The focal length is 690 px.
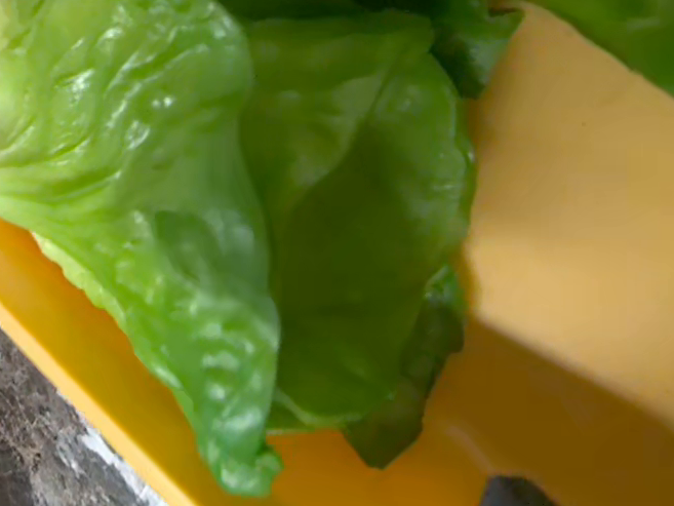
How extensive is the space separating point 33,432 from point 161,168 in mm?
252

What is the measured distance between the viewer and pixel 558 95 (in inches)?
7.23

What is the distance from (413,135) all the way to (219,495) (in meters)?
0.092

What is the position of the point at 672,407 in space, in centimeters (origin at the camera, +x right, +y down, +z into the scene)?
(7.2, 3.0, 19.0)

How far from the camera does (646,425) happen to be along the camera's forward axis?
193mm

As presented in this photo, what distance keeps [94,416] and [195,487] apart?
0.106 feet

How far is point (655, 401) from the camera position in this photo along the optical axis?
19.2 centimetres

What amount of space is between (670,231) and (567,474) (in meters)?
0.063

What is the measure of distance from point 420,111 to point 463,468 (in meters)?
0.097

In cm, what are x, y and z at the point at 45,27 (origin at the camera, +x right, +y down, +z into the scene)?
(-5.9, -4.2, 12.6)

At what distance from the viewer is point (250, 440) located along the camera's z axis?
0.404 ft

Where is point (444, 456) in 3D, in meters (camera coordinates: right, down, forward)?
(0.025, 0.048, 0.209)

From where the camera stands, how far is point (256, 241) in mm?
107

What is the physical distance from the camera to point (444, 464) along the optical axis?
20.7 cm

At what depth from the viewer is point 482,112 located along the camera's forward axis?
192 millimetres

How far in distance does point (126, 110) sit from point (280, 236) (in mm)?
34

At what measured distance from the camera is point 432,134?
157mm

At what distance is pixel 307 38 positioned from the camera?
0.118m
